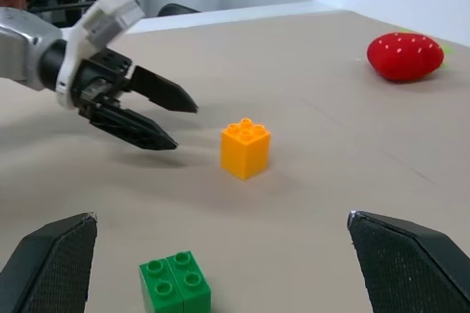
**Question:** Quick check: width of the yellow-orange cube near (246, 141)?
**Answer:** Approximately 4.0 centimetres.

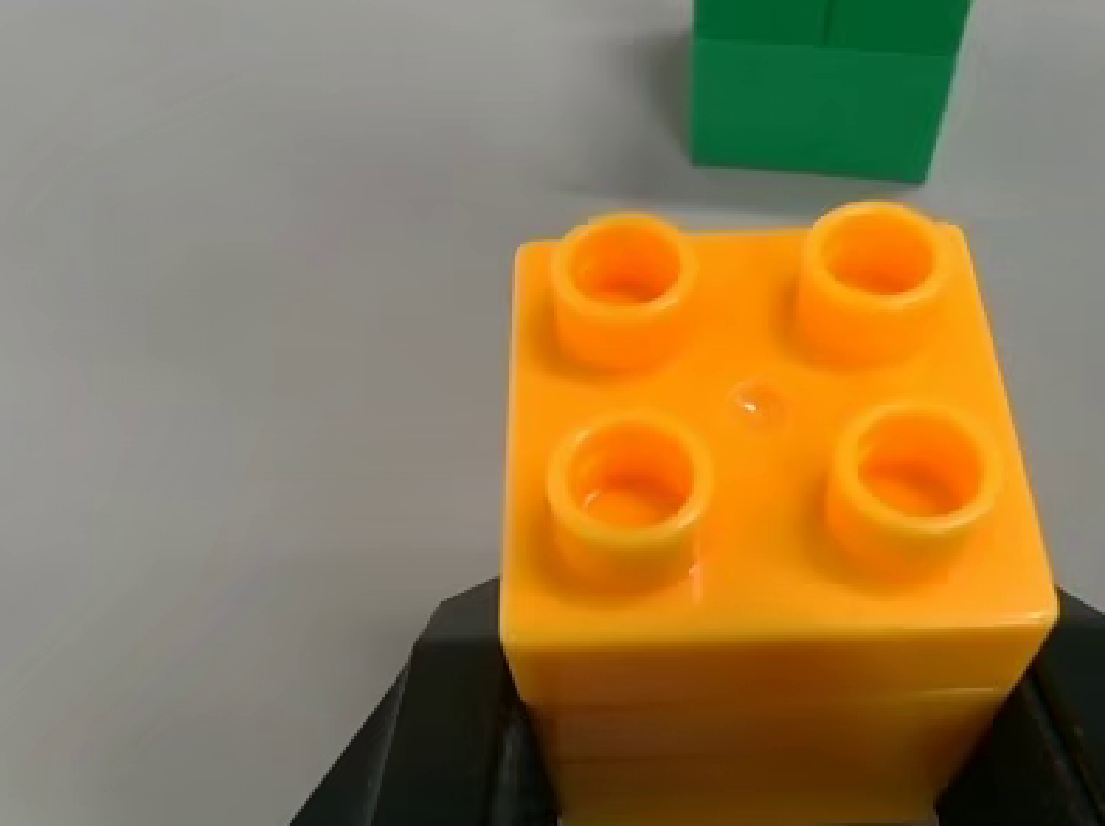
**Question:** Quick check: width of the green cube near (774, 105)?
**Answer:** Approximately 1.6 centimetres.

